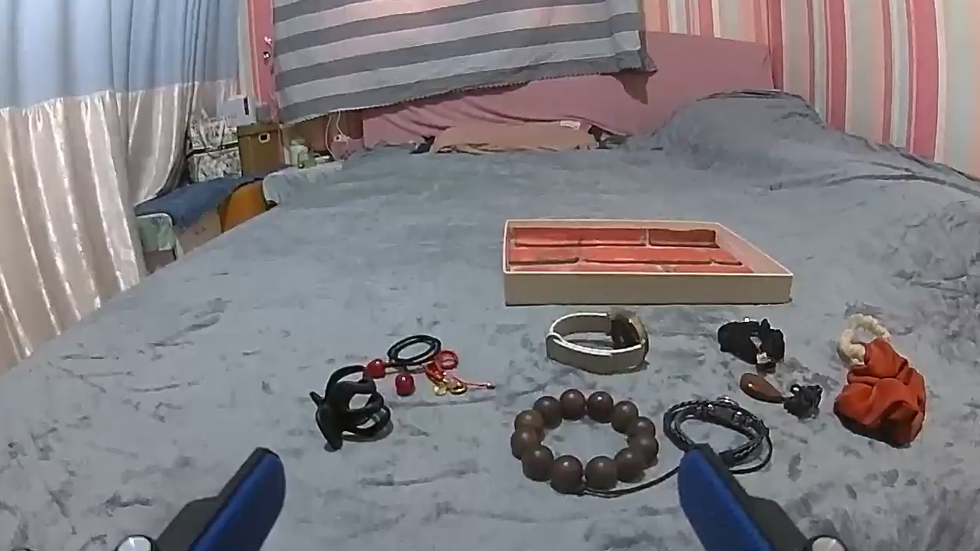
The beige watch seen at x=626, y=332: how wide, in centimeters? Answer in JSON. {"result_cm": 8.3}
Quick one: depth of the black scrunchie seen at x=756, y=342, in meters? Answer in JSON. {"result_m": 0.391}
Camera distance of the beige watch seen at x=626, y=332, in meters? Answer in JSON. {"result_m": 0.381}
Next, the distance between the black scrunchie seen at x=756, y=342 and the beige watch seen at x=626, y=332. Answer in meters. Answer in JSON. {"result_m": 0.137}
